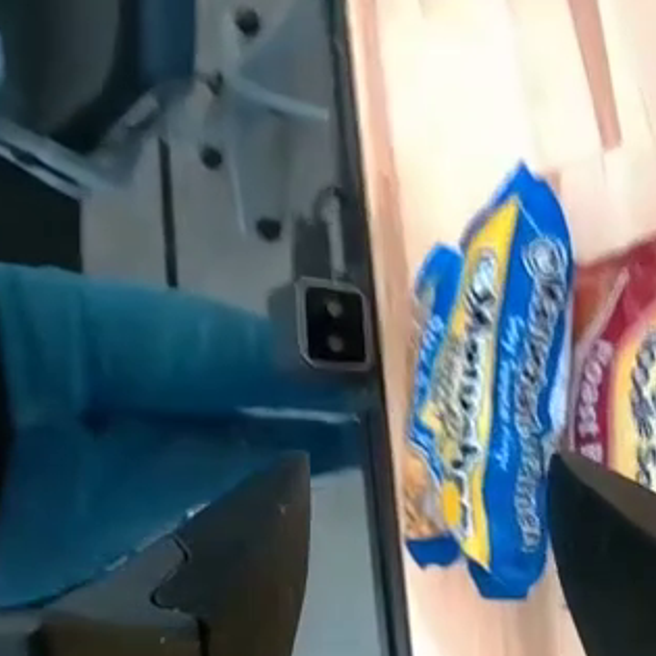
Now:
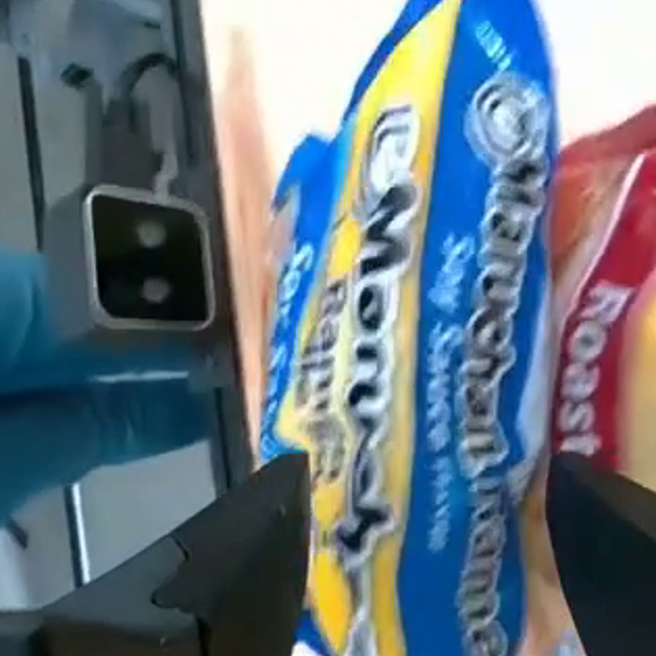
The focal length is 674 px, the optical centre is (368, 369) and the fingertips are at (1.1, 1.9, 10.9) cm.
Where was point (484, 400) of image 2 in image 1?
[527, 399]
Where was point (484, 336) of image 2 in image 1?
[528, 367]
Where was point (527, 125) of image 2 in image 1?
[556, 262]
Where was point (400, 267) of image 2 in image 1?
[488, 332]
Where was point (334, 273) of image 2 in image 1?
[453, 334]
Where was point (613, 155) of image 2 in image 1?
[611, 272]
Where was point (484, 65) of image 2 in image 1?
[532, 232]
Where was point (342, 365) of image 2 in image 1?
[457, 382]
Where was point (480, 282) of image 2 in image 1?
[527, 341]
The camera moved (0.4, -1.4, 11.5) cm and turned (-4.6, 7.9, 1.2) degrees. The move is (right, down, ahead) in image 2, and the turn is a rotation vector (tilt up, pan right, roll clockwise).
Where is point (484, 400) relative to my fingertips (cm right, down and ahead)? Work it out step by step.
Same point in image 1: (527, 399)
Lens distortion: small
Corrected for the turn = (527, 399) rotated by (4.6, -7.9, -1.2) degrees = (431, 342)
Disparity in y = 342 − 400 = -58 px
Pixels from centre = 342 − 369 = -27 px
Depth = (focal length × move down − pixels from centre × move ahead) ÷ disparity = (674 × (-1.4) − (-27) × 11.5) ÷ (-58) = (-943.6 − (-310.5)) ÷ (-58) = -633.1 ÷ (-58) = 10.9 cm
Right of the camera = (x − centre x) × depth ÷ focal length = (484 − 368) × 10.9 ÷ 674 = 1.9 cm
Down from the camera = (y − centre y) × depth ÷ focal length = (400 − 369) × 10.9 ÷ 674 = 0.5 cm
From the fingertips = (right, down, depth) − fingertips = (1.9, 0.5, 10.9) − (1.1, 1.9, 10.9) = (0.8, -1.4, 0.0) cm
Would closing now pinch that exact spot? maybe
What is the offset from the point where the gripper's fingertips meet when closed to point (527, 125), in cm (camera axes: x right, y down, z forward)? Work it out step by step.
Same point in image 1: (556, 262)
Lens distortion: small
Corrected for the turn = (556, 262) rotated by (4.6, -7.9, -1.2) degrees = (458, 207)
Disparity in y = 207 − 125 = 82 px
Pixels from centre = 207 − 369 = -162 px
Depth = (focal length × move down − pixels from centre × move ahead) ÷ disparity = (674 × (-1.4) − (-162) × 11.5) ÷ 82 = (-943.6 − (-1863)) ÷ 82 = 919.4 ÷ 82 = 11.2 cm
Right of the camera = (x − centre x) × depth ÷ focal length = (527 − 368) × 11.2 ÷ 674 = 2.6 cm
Down from the camera = (y − centre y) × depth ÷ focal length = (125 − 369) × 11.2 ÷ 674 = -4.1 cm
From the fingertips = (right, down, depth) − fingertips = (2.6, -4.1, 11.2) − (1.1, 1.9, 10.9) = (1.5, -6.0, 0.3) cm
Would closing now pinch that exact spot? no
